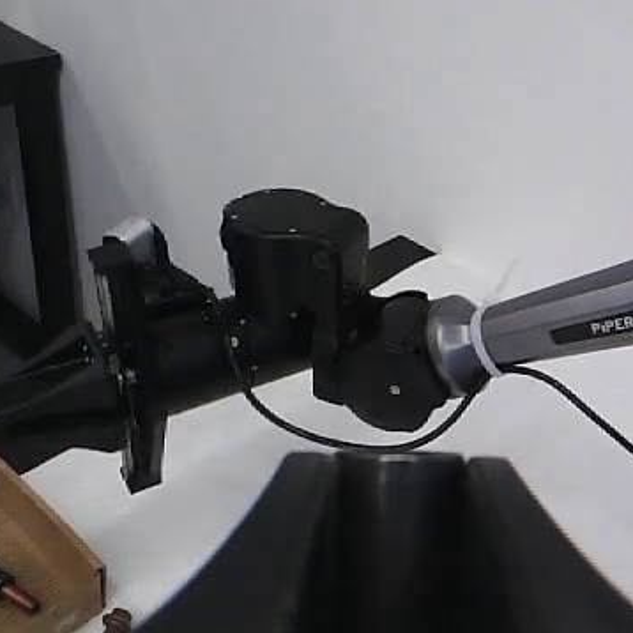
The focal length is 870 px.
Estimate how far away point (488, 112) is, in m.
0.894
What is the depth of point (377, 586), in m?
0.105
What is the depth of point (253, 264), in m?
0.470
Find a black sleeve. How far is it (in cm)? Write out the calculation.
Pixel: (389, 610)
Edges: (332, 595), (461, 597)
Size in the image = √((461 - 332)² + (597 - 595)²) = 129 px
True size ≈ 1.6 cm
Depth = focal length · true size / size in the image = 870 · 1.6 / 129 = 10.8 cm
